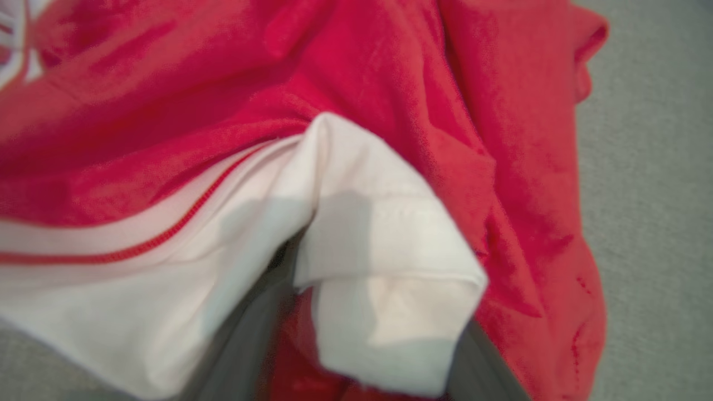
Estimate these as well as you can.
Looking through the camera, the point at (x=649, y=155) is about 5 inches away.
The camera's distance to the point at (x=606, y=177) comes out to 5 inches.
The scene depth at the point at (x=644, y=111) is 5 inches.
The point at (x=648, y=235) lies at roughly 5 inches from the camera.
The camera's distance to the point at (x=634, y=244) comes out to 4 inches.
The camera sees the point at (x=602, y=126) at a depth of 5 inches.
